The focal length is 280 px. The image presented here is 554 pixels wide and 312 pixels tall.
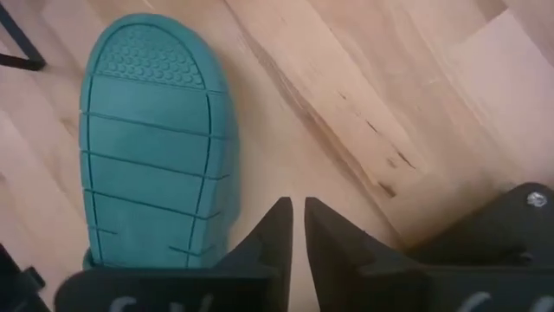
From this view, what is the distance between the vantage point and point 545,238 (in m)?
0.167

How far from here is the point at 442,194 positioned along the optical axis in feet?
0.666

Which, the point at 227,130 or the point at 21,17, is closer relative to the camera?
the point at 227,130

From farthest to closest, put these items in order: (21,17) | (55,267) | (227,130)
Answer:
(55,267)
(21,17)
(227,130)

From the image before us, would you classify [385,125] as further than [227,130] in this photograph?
Yes

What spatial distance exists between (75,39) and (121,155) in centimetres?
14.6

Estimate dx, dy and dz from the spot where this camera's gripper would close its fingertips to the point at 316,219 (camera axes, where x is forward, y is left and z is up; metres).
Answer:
(-0.019, -0.003, -0.001)

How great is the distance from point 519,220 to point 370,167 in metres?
0.095

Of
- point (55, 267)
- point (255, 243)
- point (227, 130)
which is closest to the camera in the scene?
point (255, 243)

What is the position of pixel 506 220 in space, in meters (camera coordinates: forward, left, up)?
(0.178, -0.148, -0.040)

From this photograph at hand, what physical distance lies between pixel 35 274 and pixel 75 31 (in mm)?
252

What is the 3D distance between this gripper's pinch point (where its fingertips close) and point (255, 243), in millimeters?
44

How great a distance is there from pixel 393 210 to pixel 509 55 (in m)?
0.128

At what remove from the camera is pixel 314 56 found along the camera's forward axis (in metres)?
0.207

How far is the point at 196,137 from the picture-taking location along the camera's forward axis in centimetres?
17.1

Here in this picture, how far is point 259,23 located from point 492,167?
197 mm

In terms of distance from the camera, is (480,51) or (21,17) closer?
(480,51)

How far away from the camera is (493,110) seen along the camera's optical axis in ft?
0.620

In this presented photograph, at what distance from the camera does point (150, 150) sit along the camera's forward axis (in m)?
0.176

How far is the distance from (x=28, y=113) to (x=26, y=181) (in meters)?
0.068

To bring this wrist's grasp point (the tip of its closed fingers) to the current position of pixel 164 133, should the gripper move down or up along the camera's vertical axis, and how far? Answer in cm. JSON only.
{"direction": "up", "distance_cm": 3.4}

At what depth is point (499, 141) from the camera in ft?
0.628

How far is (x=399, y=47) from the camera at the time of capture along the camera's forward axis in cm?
19.5

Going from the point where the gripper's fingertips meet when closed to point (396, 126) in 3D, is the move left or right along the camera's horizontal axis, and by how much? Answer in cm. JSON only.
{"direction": "right", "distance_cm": 7.7}

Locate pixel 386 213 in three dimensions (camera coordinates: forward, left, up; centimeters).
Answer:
(21.3, -8.4, -4.3)

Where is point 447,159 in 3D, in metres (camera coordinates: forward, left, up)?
(0.199, -0.123, -0.002)

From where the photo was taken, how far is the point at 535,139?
0.615 ft
